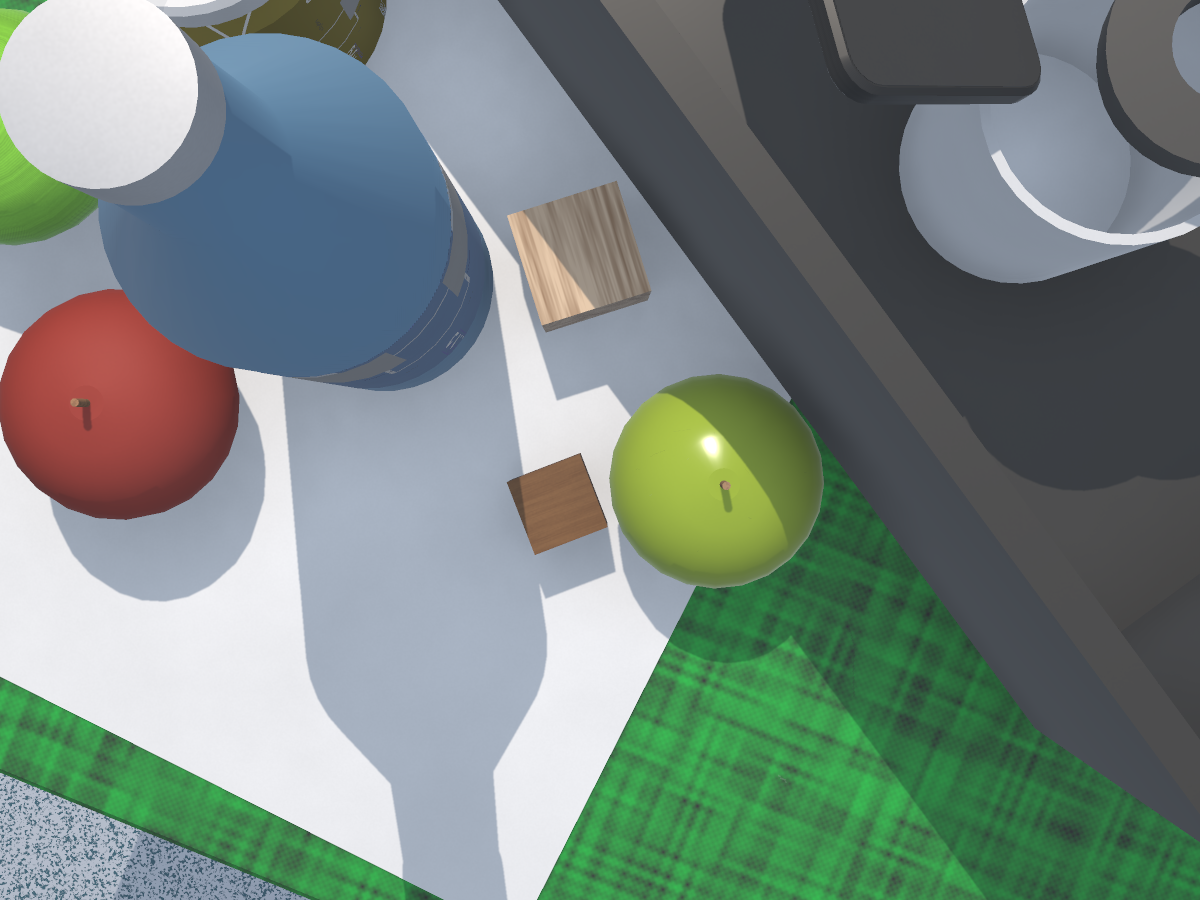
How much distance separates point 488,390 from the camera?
527mm

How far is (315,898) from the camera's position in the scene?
1.743ft

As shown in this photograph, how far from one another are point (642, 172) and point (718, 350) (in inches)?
2.89

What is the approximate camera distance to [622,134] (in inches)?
18.49

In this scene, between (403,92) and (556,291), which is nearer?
(556,291)

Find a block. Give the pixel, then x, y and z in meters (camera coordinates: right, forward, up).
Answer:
(557, 503), at (-0.014, 0.502, -0.018)

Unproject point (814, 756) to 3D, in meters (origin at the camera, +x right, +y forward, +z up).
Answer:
(0.075, 0.530, -0.107)

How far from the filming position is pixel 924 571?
20.31 inches

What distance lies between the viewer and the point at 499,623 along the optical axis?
529 millimetres

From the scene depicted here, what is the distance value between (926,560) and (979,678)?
0.208ft

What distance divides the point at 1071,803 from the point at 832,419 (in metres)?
0.173

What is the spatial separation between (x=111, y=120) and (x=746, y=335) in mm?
323

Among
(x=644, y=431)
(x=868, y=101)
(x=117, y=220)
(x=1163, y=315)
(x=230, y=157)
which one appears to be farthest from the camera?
(x=1163, y=315)

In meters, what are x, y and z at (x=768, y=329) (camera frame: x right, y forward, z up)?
(0.052, 0.467, 0.037)

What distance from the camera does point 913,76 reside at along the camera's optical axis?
1.238ft

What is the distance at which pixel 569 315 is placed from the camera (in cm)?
49.0

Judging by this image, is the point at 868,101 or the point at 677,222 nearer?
the point at 868,101

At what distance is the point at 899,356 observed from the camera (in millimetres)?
357
